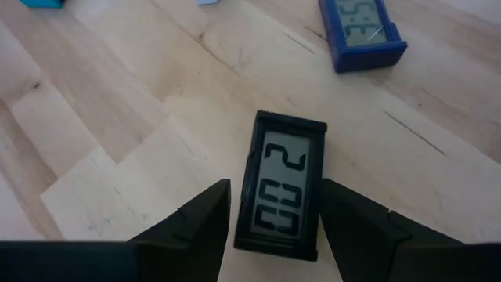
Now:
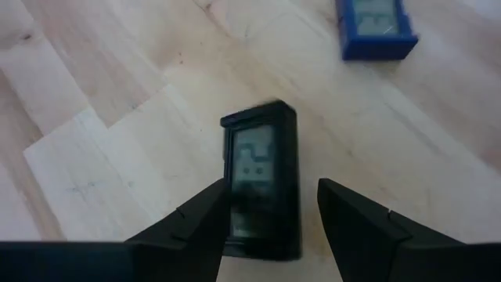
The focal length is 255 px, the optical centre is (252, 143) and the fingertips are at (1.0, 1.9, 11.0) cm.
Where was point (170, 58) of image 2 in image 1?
[170, 90]
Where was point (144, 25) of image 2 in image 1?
[143, 62]
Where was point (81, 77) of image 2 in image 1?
[88, 118]
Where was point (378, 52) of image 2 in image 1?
[369, 61]
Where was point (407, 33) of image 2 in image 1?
[395, 40]
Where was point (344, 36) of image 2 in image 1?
[335, 50]
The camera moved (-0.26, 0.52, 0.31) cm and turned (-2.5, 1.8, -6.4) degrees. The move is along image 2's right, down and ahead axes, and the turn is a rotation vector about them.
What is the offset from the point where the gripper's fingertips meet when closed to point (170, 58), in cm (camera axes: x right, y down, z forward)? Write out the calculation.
Same point in image 1: (170, 90)
Lens distortion: small
With the camera's turn undone = (170, 90) rotated by (2.5, -1.8, 6.4) degrees = (167, 68)
Parallax in y = 68 - 58 = 10 px
Pixels from centre = 68 - 143 = -75 px
Depth = (focal length · move down - pixels from centre · move ahead) / parallax = (255 · 0.52 - (-75) · 0.31) / 10 = (132.6 - (-23.25)) / 10 = 155.85 / 10 = 15.6 cm
Right of the camera = (x - centre x) · depth / focal length = (170 - 252) · 15.6 / 255 = -5.0 cm
Down from the camera = (y - centre y) · depth / focal length = (58 - 143) · 15.6 / 255 = -5.2 cm
Offset = (right, down, depth) - fingertips = (-5.0, -5.2, 15.6) - (1.0, 1.9, 11.0) = (-6.0, -7.1, 4.6) cm
If I closed now, would that point be between the fingertips? no
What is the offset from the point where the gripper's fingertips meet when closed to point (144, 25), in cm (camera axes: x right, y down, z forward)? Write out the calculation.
Same point in image 1: (143, 62)
Lens distortion: small
With the camera's turn undone = (143, 62) rotated by (2.5, -1.8, 6.4) degrees = (142, 36)
Parallax in y = 36 - 25 = 11 px
Pixels from centre = 36 - 143 = -107 px
Depth = (focal length · move down - pixels from centre · move ahead) / parallax = (255 · 0.52 - (-107) · 0.31) / 11 = (132.6 - (-33.17)) / 11 = 165.77 / 11 = 15.1 cm
Right of the camera ≈ -6.5 cm
Down from the camera ≈ -7.1 cm
Offset = (right, down, depth) - fingertips = (-6.5, -7.1, 15.1) - (1.0, 1.9, 11.0) = (-7.5, -9.0, 4.1) cm
If I closed now, would that point be between the fingertips? no
